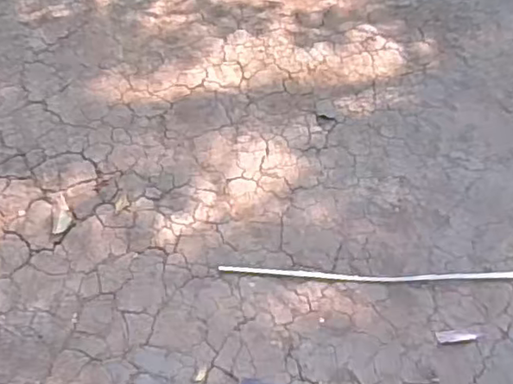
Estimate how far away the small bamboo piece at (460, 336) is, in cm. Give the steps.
Edge pixels: (436, 338), (480, 335)
Physical size: about 11.5 cm
Size in the image = sqrt((480 - 436)^2 + (338 - 335)^2) = 44 px
Focal length: about 580 px
Distance = focal length * physical size / size in the image = 580 * 11.5 / 44 = 151.6 cm
